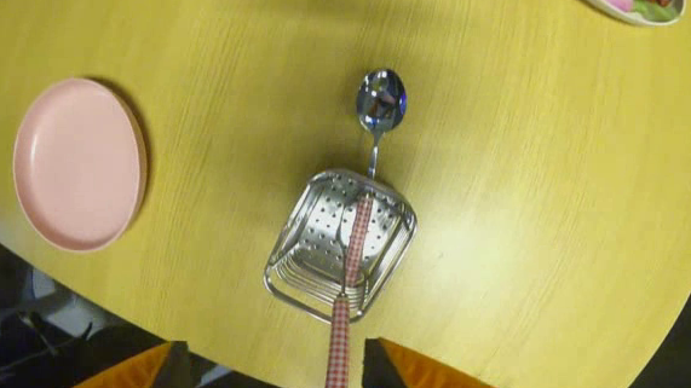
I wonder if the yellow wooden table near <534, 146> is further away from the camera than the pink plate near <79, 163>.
No
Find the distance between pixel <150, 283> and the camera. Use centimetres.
37.7 cm
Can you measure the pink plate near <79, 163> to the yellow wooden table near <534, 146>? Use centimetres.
46.5 cm
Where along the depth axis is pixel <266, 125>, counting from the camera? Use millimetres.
348 mm
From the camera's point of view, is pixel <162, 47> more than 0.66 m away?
No
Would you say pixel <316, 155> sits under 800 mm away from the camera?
Yes
